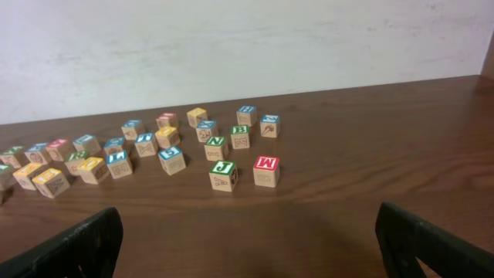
Q: lateral offset of the blue-faced cube @ (172, 161) from the gripper fingers?
A) left: 111 mm
B) right: 111 mm
A: A
Q: Please report the left/right offset of the tan cube @ (50, 181) from the gripper.
A) right: 289 mm
B) left: 289 mm
A: B
Q: how far in front of the tool tip is the blue-faced cube @ (172, 161), along the approach
A) 260 mm
B) 547 mm
A: A
Q: Ignoring left-right and up-down, how far ahead of the fingers along the tool axis is the tan cube @ (50, 181)?
A) 150 mm
B) 233 mm
A: B
